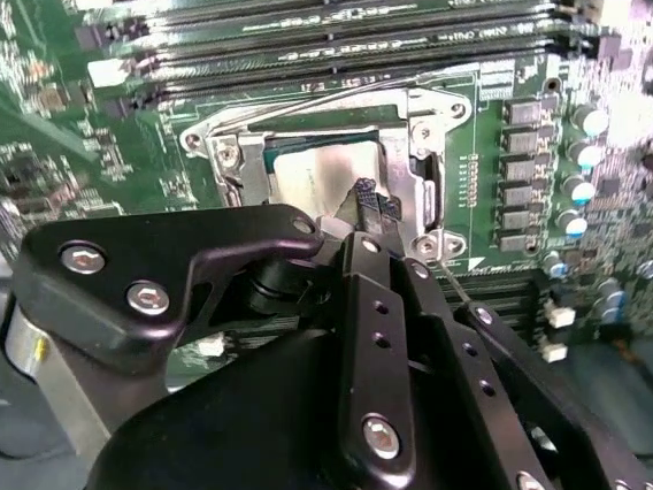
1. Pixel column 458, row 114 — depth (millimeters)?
around 159 mm
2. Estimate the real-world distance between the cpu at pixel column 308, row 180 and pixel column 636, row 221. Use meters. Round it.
around 0.13 m
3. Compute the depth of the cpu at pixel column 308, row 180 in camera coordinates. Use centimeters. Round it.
around 16 cm
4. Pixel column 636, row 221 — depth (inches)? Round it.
around 7 in
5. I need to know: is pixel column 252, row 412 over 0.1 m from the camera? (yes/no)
no
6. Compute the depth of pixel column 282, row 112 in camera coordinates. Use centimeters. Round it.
around 16 cm
